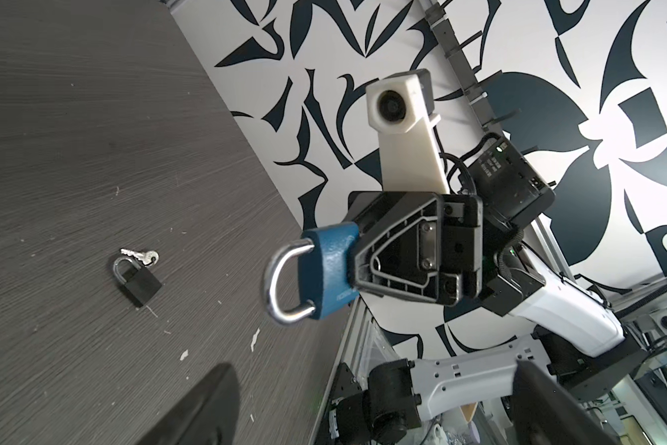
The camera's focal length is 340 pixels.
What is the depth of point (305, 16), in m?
0.695
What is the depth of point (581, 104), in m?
0.661
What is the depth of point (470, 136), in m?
0.707
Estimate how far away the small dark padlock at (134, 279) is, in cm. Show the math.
Actual size ≈ 5.3 cm
Edge pixels: (115, 260), (152, 297)
Size in the image = √((152 - 115)² + (297 - 260)²) = 52 px
Depth = focal length · actual size / size in the image = 340 · 5.3 / 52 = 34.7 cm
